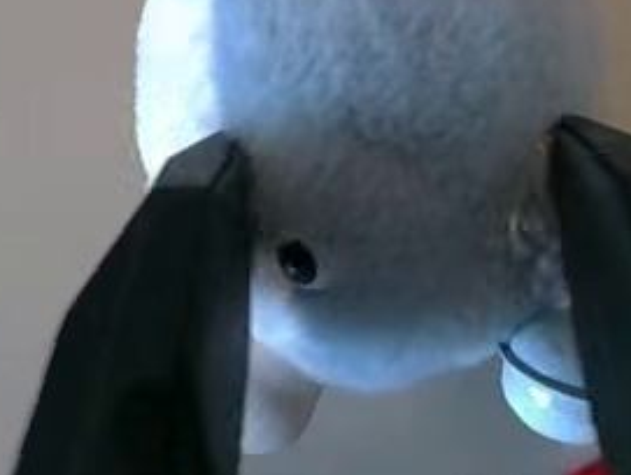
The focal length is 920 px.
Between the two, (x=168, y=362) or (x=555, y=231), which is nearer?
(x=168, y=362)

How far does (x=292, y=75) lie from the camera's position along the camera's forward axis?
0.363 feet

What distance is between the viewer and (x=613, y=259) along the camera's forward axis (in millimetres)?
89

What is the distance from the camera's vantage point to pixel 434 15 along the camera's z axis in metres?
0.108

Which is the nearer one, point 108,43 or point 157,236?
point 157,236

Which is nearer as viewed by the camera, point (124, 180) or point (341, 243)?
point (341, 243)

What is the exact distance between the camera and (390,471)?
14.5 cm

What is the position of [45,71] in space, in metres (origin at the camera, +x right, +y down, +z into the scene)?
(-0.053, -0.033, 0.178)

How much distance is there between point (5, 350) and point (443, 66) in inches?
3.50

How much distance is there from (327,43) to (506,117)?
24 millimetres

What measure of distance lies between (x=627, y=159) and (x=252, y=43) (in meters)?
0.046

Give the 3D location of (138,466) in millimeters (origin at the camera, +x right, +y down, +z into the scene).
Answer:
(-14, 17, 74)

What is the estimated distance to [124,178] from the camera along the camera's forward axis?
167mm

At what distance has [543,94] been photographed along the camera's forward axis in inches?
4.43

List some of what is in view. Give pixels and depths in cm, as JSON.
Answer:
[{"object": "small grey-blue plush pouch", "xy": [373, 61], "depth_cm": 10.8}]

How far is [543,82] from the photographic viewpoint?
112 mm

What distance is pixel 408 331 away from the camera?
0.116 m

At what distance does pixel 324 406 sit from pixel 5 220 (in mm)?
65
